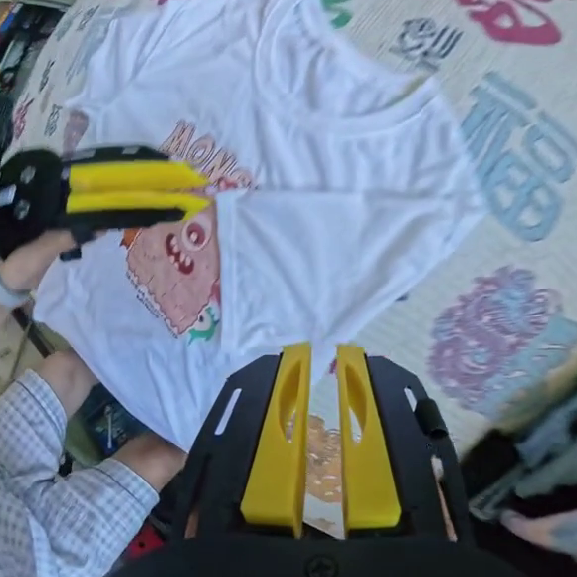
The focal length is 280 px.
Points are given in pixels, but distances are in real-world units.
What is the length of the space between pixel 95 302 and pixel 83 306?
41mm

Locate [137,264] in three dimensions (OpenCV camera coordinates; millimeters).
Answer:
(-214, -42, 377)

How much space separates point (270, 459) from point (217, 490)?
0.016 metres

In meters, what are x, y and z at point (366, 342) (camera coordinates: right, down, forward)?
(0.085, 0.057, 0.291)

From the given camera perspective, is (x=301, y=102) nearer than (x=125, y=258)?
Yes

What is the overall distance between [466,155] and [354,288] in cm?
17.6

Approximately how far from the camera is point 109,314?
420 millimetres

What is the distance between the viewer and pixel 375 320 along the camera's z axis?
0.927ft

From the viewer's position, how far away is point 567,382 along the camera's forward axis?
0.714ft

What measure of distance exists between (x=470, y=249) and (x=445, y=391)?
16.4 centimetres

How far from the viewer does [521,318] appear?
231mm

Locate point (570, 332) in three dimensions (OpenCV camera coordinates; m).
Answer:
(0.319, 0.029, 0.211)

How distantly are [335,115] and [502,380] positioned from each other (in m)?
0.341

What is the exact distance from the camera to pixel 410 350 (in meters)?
0.276

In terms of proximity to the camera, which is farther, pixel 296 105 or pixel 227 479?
pixel 296 105

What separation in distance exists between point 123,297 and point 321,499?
0.459 metres

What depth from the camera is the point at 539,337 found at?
22.6 cm

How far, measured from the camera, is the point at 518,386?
0.242m

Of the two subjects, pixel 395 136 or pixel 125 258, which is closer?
pixel 395 136

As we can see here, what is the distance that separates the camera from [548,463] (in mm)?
193

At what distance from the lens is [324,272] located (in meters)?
0.291
